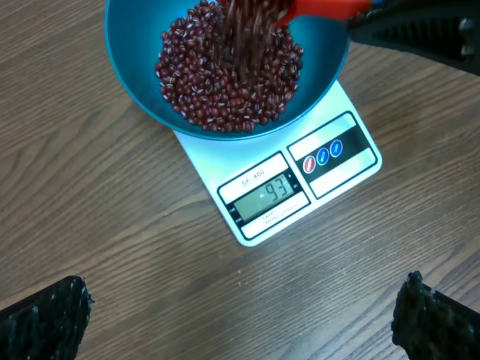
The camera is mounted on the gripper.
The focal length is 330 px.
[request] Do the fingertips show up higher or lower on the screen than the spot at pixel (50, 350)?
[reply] higher
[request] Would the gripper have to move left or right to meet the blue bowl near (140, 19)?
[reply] left
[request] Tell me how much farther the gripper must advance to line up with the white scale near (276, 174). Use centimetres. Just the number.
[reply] 19.4
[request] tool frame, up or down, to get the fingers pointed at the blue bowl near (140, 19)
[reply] up
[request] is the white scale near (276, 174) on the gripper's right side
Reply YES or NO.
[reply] YES
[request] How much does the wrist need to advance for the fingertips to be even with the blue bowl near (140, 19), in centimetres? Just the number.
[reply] 20.8
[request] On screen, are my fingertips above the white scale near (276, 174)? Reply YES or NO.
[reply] NO
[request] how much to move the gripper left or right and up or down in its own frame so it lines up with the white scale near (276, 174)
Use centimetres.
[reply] right 2.6; down 5.1
